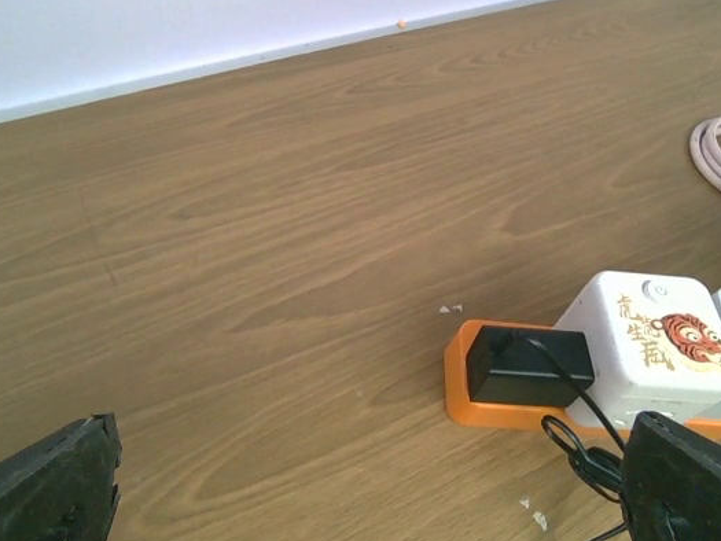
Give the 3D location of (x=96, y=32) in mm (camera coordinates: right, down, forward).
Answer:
(-187, -169, 377)

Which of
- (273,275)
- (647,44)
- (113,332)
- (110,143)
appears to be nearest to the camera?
(113,332)

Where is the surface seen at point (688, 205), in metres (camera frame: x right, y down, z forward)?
(0.254, -0.050, 0.410)

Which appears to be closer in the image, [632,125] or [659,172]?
[659,172]

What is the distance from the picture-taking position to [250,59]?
0.447 metres

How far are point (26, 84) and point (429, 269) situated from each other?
0.315 meters

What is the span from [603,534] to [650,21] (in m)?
0.528

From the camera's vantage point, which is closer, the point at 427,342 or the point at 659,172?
the point at 427,342

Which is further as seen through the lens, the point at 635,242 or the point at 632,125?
the point at 632,125

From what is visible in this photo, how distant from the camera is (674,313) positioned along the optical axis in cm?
23.8

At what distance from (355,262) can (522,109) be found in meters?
0.220

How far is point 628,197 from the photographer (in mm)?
406

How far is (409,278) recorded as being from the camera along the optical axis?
13.40 inches

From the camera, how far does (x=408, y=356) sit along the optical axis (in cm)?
31.1

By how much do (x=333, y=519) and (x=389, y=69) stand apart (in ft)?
1.159

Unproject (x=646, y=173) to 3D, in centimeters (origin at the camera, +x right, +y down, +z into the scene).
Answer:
(22.8, -7.7, 42.4)

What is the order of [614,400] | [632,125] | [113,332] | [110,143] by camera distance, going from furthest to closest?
[632,125]
[110,143]
[113,332]
[614,400]

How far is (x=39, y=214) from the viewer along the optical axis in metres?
0.331

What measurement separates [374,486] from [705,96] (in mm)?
474

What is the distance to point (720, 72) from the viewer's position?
52.3cm

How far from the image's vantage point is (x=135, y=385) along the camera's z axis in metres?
0.282

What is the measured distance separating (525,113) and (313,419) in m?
0.311

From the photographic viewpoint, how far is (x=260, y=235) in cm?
34.4
